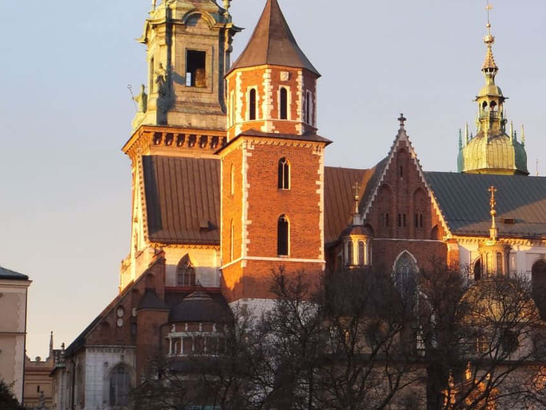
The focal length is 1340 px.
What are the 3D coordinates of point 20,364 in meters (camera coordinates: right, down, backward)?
(-10.94, 6.89, -58.73)

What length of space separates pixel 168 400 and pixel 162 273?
82.9 ft

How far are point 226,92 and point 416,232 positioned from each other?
506 inches

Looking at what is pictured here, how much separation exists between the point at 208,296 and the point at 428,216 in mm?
12542

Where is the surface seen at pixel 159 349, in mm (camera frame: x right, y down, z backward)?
(-5130, 6492, -60897)

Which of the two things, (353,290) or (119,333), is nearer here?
(353,290)

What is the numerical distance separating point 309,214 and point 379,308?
19.0m

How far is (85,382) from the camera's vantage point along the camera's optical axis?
63978 mm

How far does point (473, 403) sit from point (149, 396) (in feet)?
35.8

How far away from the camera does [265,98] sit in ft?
209

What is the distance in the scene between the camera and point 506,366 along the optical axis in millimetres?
51920

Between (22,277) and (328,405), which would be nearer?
(328,405)

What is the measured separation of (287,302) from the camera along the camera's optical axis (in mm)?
43073

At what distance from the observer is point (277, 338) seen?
152 feet

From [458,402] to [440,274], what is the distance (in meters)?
8.30

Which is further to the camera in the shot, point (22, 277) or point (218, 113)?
point (218, 113)

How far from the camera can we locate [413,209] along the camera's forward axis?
223 ft

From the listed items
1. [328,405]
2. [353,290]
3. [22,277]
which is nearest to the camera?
[328,405]

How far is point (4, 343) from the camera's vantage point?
5862 centimetres

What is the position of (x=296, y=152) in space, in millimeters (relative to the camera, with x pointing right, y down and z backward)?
(1136, -2470, -63553)

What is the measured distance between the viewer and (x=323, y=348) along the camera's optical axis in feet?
133

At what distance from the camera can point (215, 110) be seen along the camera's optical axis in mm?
78123

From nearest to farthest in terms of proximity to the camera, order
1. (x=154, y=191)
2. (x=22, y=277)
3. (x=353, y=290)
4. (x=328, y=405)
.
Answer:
(x=328, y=405) → (x=353, y=290) → (x=22, y=277) → (x=154, y=191)
